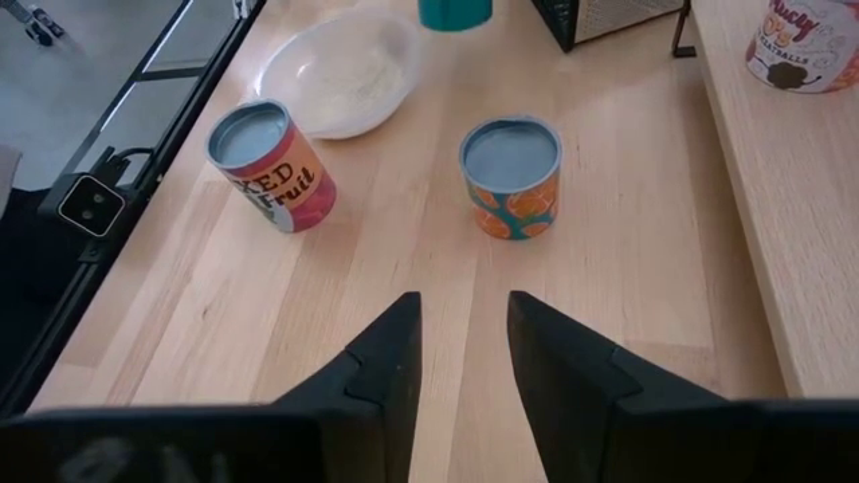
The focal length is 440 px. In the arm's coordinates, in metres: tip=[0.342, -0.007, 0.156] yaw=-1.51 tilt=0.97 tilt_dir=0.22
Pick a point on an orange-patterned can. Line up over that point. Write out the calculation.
Orange-patterned can: pixel (510, 177)
Going straight down, the gripper lands at: (514, 432)
Error right in the image ≈ 0.015 m
Error up in the image ≈ 0.136 m
Image right, in the arm's axes = (cos(yaw), sin(yaw)) = (cos(-1.51), sin(-1.51)) = (0.061, -0.998)
Image up, in the arm's axes = (-sin(yaw), cos(yaw)) = (0.998, 0.061)
Move = error right × image right + error up × image up = 0.015 × (0.061, -0.998) + 0.136 × (0.998, 0.061) = (0.137, -0.007) m
New position = tip + move = (0.342, -0.007) + (0.137, -0.007) = (0.479, -0.014) m
Length of the move = √(0.137² + (-0.007)²) = 0.137 m
Already lined up (within 0.02 m)? 0.137 ≥ 0.02, so no
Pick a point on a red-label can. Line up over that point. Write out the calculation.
Red-label can: pixel (273, 167)
Going straight down, the gripper lands at: (514, 432)
Error right in the image ≈ -0.141 m
Error up in the image ≈ 0.160 m
Image right, in the arm's axes = (cos(yaw), sin(yaw)) = (cos(-1.51), sin(-1.51)) = (0.061, -0.998)
Image up, in the arm's axes = (-sin(yaw), cos(yaw)) = (0.998, 0.061)
Move = error right × image right + error up × image up = -0.141 × (0.061, -0.998) + 0.160 × (0.998, 0.061) = (0.151, 0.150) m
New position = tip + move = (0.342, -0.007) + (0.151, 0.150) = (0.493, 0.143) m
Length of the move = √(0.151² + 0.150²) = 0.213 m
Already lined up (within 0.02 m)? 0.213 ≥ 0.02, so no
